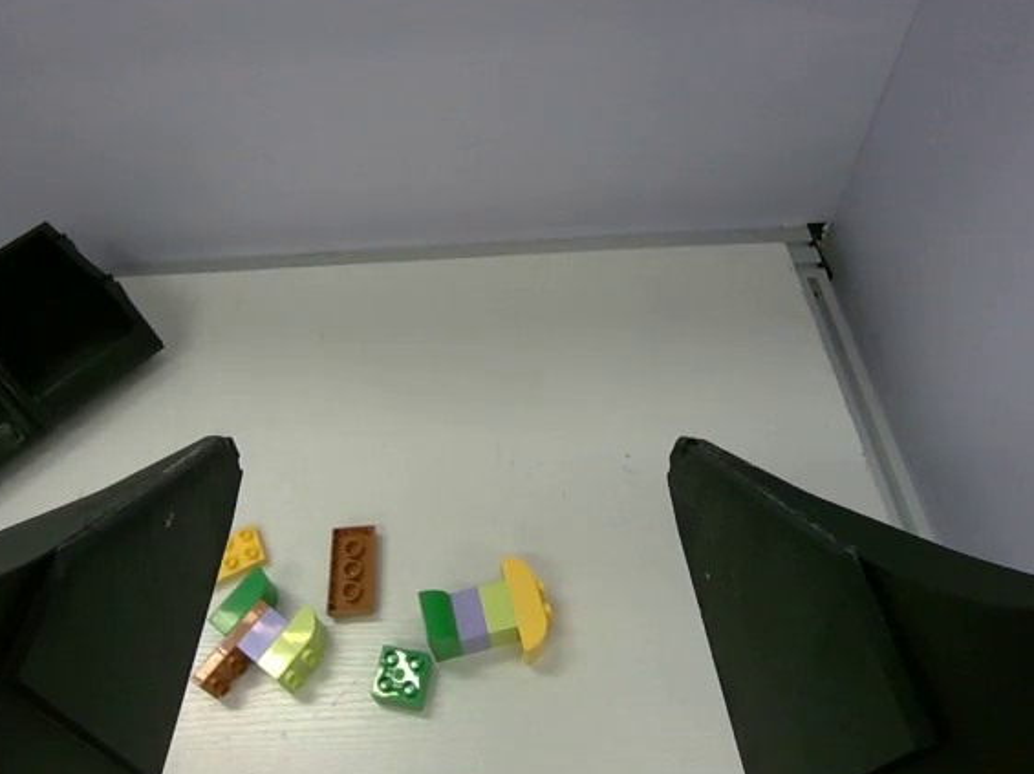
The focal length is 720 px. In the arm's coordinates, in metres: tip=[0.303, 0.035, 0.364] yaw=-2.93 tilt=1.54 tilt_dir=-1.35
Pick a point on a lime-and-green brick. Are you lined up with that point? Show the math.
Lime-and-green brick: pixel (432, 601)
Going straight down, the gripper lands at: (513, 769)
Error right in the image: about -0.045 m
Error up in the image: about 0.089 m
Image right, in the arm's axes = (cos(yaw), sin(yaw)) = (cos(-2.93), sin(-2.93)) = (-0.978, -0.210)
Image up, in the arm's axes = (-sin(yaw), cos(yaw)) = (0.210, -0.978)
Move = error right * image right + error up * image up = -0.045 * (-0.978, -0.210) + 0.089 * (0.210, -0.978) = (0.063, -0.078) m
New position = tip + move = (0.303, 0.035) + (0.063, -0.078) = (0.366, -0.043) m
Length of the move = sqrt(0.063^2 + (-0.078)^2) = 0.100 m
Lined up (within 0.02 m)? 0.100 >= 0.02, so no
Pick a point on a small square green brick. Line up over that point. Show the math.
Small square green brick: pixel (401, 685)
Going straight down, the gripper lands at: (513, 769)
Error right in the image: about -0.066 m
Error up in the image: about 0.044 m
Image right, in the arm's axes = (cos(yaw), sin(yaw)) = (cos(-2.93), sin(-2.93)) = (-0.978, -0.210)
Image up, in the arm's axes = (-sin(yaw), cos(yaw)) = (0.210, -0.978)
Move = error right * image right + error up * image up = -0.066 * (-0.978, -0.210) + 0.044 * (0.210, -0.978) = (0.074, -0.029) m
New position = tip + move = (0.303, 0.035) + (0.074, -0.029) = (0.377, 0.006) m
Length of the move = sqrt(0.074^2 + (-0.029)^2) = 0.079 m
Already lined up (within 0.02 m)? 0.079 >= 0.02, so no
